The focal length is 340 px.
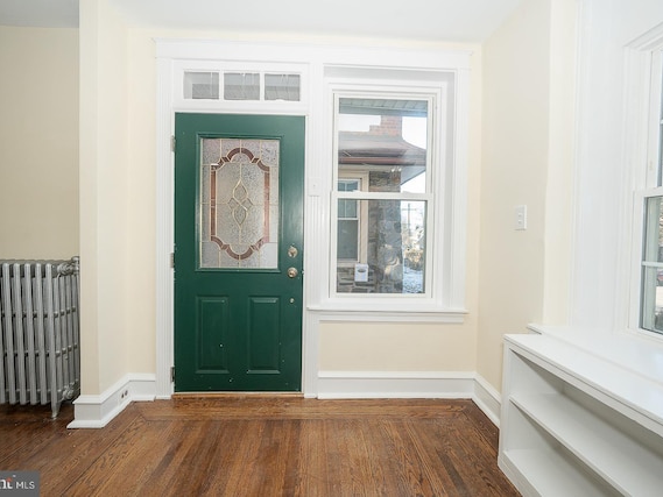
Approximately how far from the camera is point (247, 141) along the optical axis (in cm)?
255

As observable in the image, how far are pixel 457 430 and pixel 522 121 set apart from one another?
78.0 inches

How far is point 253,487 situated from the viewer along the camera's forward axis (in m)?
1.66

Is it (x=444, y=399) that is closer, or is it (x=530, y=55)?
(x=530, y=55)

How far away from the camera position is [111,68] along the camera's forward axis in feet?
7.39

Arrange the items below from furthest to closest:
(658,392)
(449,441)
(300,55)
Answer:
(300,55) > (449,441) > (658,392)

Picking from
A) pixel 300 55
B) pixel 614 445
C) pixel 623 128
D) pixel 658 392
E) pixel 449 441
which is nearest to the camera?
pixel 658 392

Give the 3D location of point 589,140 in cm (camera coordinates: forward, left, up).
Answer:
(185, -139, 59)

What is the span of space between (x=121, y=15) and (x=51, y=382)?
2473 mm

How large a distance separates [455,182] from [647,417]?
183 cm

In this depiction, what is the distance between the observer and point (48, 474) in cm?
173

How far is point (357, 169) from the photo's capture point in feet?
8.85

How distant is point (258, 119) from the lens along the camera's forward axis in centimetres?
253

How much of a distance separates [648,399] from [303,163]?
221cm

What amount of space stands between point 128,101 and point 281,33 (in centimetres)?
121

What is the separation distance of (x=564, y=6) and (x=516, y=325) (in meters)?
1.84

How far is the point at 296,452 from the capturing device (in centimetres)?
193

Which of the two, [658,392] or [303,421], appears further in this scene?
[303,421]

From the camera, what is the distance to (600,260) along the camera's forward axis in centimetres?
184

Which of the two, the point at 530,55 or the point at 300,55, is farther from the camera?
the point at 300,55

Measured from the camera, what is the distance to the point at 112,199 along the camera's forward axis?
2311mm

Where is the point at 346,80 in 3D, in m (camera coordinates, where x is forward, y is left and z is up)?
(2.62, -0.12, 1.28)

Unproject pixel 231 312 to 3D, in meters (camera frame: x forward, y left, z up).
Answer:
(2.57, 0.75, -0.48)
